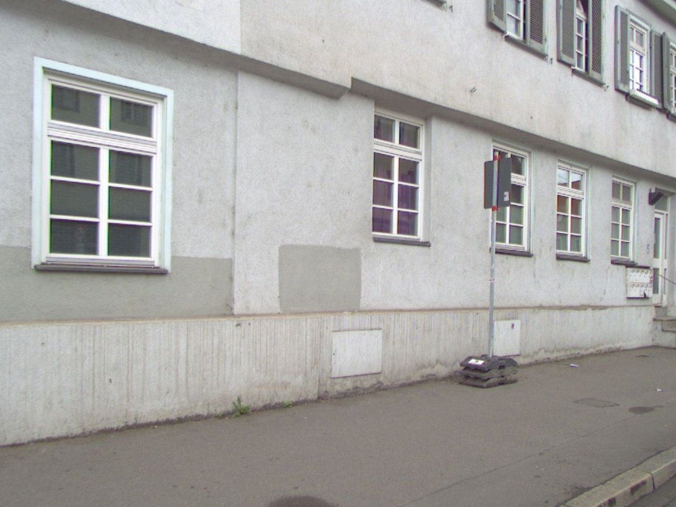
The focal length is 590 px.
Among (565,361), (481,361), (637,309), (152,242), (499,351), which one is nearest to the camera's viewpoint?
(152,242)

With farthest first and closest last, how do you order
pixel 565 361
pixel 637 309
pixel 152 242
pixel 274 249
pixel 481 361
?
pixel 637 309
pixel 565 361
pixel 481 361
pixel 274 249
pixel 152 242

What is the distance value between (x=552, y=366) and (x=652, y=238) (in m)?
5.21

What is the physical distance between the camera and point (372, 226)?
24.0 ft

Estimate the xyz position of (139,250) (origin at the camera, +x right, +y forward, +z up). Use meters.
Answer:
(-1.87, 5.48, 0.03)

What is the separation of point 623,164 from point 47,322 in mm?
10895

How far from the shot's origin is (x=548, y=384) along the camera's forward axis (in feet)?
25.5

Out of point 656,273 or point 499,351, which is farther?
point 656,273

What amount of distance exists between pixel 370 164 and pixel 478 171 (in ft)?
7.11

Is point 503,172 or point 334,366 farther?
point 503,172

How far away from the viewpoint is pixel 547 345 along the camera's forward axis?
9.75m

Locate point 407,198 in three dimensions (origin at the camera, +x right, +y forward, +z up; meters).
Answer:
(0.96, 8.26, 0.73)

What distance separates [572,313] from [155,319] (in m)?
7.70

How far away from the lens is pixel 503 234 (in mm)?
9235

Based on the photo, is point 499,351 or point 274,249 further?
point 499,351

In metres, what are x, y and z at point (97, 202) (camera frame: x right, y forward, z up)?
(-2.16, 5.26, 0.44)

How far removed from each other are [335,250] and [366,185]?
0.96 metres

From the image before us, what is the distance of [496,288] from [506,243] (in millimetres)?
801

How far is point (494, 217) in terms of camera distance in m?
8.87

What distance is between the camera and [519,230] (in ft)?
31.9

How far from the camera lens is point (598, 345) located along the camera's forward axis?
35.4ft

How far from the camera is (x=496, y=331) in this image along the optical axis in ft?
28.9

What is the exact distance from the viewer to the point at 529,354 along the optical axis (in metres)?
9.40
